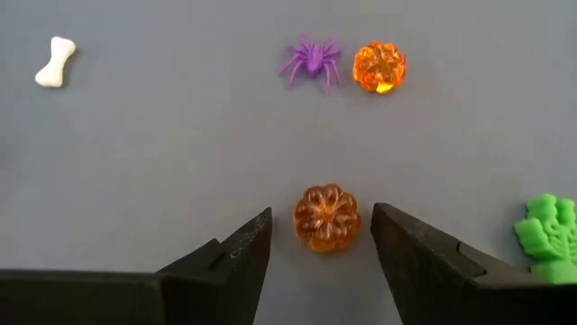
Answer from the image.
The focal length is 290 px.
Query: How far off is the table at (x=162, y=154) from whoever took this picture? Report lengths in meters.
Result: around 0.117 meters
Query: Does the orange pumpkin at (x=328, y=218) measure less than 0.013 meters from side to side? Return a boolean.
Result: false
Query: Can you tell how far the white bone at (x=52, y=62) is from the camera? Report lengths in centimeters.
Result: around 12.8 centimeters
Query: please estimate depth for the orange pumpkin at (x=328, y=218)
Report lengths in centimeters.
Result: around 10.3 centimeters
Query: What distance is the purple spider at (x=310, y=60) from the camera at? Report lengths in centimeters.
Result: around 13.2 centimeters
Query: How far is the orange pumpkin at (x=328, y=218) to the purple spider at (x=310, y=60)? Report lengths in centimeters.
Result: around 7.2 centimeters
